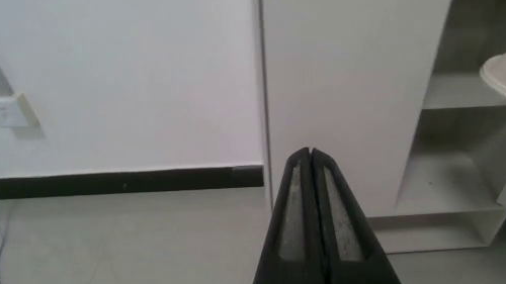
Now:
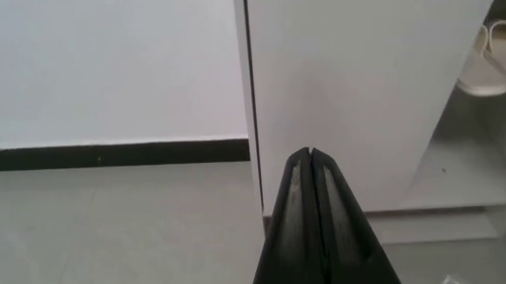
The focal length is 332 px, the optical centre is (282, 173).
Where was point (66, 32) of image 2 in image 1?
[112, 75]
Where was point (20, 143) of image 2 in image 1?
[58, 170]
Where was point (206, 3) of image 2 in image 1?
[228, 50]
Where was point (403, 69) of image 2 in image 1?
[384, 87]
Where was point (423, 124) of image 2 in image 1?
[405, 134]
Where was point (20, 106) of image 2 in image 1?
[64, 137]
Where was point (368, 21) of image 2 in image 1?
[356, 52]
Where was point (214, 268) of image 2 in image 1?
[229, 277]
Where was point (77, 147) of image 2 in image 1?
[107, 174]
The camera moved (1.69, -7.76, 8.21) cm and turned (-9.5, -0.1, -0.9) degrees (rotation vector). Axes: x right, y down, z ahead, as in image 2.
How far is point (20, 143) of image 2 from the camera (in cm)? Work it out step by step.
Same point in image 1: (58, 170)
Lens distortion: small
Without the rotation = (58, 170) rotated by (9.5, 0.1, 0.9) degrees = (56, 111)
Shift in x = 56 - 20 = 36 px
Pixels from centre = 56 - 282 = -226 px
Depth = (focal length * move right - pixels from centre * move ahead) / shift = (332 * 1.69 - (-226) * 8.21) / 36 = (561.08 - (-1855.46)) / 36 = 2416.54 / 36 = 67.1 cm
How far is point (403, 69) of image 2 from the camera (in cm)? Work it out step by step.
Same point in image 1: (384, 87)
Lens distortion: small
Without the rotation = (384, 87) rotated by (9.5, 0.1, 0.9) degrees = (393, 27)
Shift in y = 27 - 69 = -42 px
Pixels from centre = 27 - 173 = -146 px
Depth = (focal length * move down - pixels from centre * move ahead) / shift = (332 * (-7.76) - (-146) * 8.21) / (-42) = (-2576.32 - (-1198.66)) / (-42) = -1377.66 / (-42) = 32.8 cm
